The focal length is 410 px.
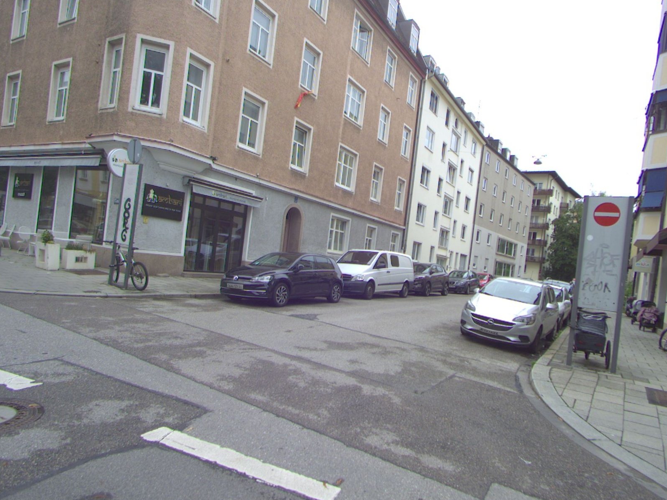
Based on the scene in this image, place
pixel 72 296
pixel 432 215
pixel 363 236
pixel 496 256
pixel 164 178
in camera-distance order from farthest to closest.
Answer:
pixel 496 256, pixel 432 215, pixel 363 236, pixel 164 178, pixel 72 296

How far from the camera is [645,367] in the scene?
736cm

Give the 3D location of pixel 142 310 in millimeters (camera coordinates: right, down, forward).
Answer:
(-3686, 1134, 8231)

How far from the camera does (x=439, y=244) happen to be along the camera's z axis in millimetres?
34810

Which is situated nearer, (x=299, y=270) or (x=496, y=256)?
(x=299, y=270)

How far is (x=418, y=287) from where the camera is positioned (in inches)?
771

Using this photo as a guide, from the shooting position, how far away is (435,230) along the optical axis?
33.4 m

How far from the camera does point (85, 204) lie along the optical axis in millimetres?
14842

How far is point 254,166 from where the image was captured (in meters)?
16.3

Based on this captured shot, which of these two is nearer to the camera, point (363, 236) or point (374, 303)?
point (374, 303)

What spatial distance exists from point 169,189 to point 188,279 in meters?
2.80

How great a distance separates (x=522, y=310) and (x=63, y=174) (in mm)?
15272

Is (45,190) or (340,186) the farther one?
(340,186)

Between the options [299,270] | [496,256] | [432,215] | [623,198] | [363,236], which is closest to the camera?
[623,198]

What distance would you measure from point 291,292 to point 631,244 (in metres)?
7.62

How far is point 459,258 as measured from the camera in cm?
3953

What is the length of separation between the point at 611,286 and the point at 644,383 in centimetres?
155

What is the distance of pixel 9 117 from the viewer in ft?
58.9

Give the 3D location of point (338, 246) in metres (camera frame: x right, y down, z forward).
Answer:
(0.31, -0.15, 22.07)

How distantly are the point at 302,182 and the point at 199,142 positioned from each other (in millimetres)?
5929

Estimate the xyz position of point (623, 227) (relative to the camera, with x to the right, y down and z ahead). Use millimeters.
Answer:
(4925, -367, 6777)

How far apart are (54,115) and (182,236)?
7.03m

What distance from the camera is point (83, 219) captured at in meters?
14.9
